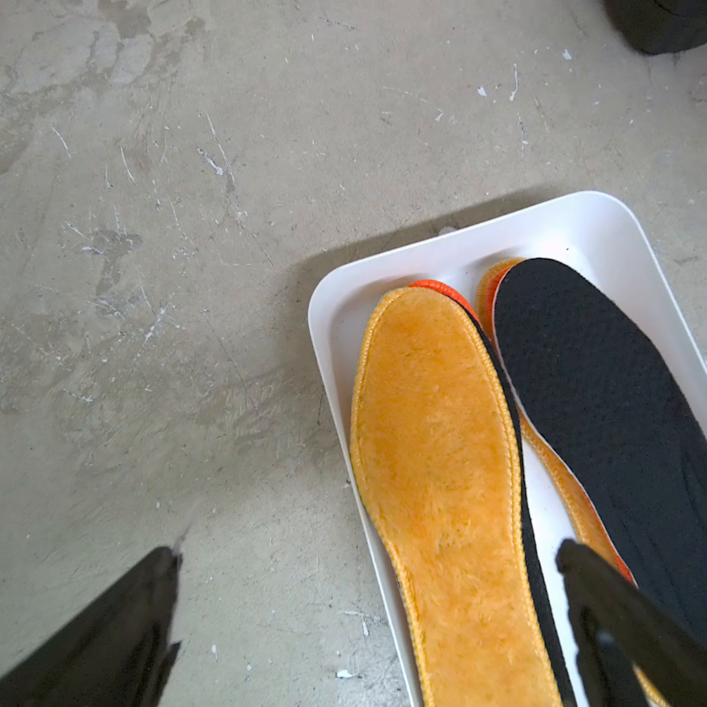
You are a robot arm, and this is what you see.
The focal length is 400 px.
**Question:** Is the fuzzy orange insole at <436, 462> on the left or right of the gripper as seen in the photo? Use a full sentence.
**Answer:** To line up with the fuzzy orange insole at <436, 462>, the gripper must shift right.

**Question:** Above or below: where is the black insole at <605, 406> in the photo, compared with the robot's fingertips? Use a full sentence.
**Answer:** The black insole at <605, 406> appears above the robot's fingertips in the photo.

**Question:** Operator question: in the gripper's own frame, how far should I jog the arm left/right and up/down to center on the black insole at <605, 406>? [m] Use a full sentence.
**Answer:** Aligning the claw with the black insole at <605, 406> in the tool frame takes 0.121m right and 0.032m down.

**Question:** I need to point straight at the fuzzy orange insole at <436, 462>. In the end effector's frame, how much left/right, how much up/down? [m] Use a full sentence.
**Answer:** Aligning the claw with the fuzzy orange insole at <436, 462> in the end effector's frame takes 0.029m right and 0.046m down.

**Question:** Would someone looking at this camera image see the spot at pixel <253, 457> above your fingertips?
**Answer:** Yes.

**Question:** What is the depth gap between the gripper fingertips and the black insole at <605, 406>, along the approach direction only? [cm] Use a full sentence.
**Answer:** The approach depth from the fingertips to the black insole at <605, 406> is about 11.0cm.

